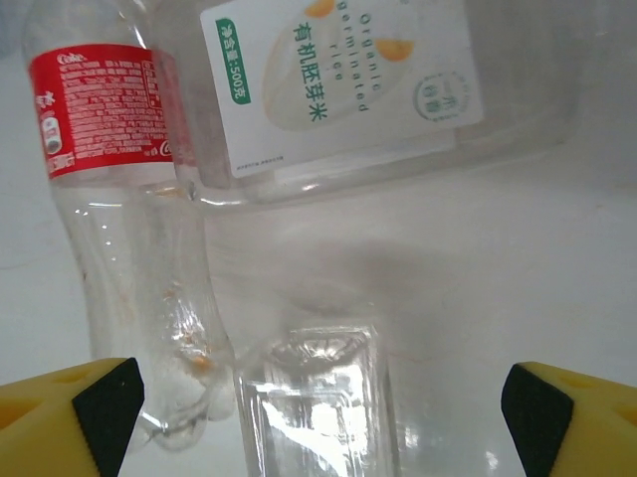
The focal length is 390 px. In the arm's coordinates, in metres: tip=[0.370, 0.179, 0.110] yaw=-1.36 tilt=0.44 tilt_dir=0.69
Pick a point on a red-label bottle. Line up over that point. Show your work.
Red-label bottle: at (110, 199)
Spot straight below the gripper: (363, 294)
Offset right in the picture ≈ -0.091 m
Offset up in the picture ≈ 0.044 m
Picture right, in the arm's axes = (cos(yaw), sin(yaw)) = (cos(-1.36), sin(-1.36)) = (0.209, -0.978)
Picture up, in the arm's axes = (-sin(yaw), cos(yaw)) = (0.978, 0.209)
Move = offset right × picture right + offset up × picture up = -0.091 × (0.209, -0.978) + 0.044 × (0.978, 0.209) = (0.024, 0.098) m
New position = tip + move = (0.370, 0.179) + (0.024, 0.098) = (0.394, 0.277) m
Distance to move = √(0.024² + 0.098²) = 0.101 m
Lined up before moving (within 0.02 m)? 0.101 ≥ 0.02, so no
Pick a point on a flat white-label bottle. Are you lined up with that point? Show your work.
Flat white-label bottle: at (338, 80)
Spot straight below the gripper: (363, 294)
Offset right in the picture ≈ -0.005 m
Offset up in the picture ≈ 0.084 m
Picture right, in the arm's axes = (cos(yaw), sin(yaw)) = (cos(-1.36), sin(-1.36)) = (0.209, -0.978)
Picture up, in the arm's axes = (-sin(yaw), cos(yaw)) = (0.978, 0.209)
Move = offset right × picture right + offset up × picture up = -0.005 × (0.209, -0.978) + 0.084 × (0.978, 0.209) = (0.081, 0.022) m
New position = tip + move = (0.370, 0.179) + (0.081, 0.022) = (0.451, 0.201) m
Distance to move = √(0.081² + 0.022²) = 0.084 m
Lined up (within 0.02 m)? 0.084 ≥ 0.02, so no
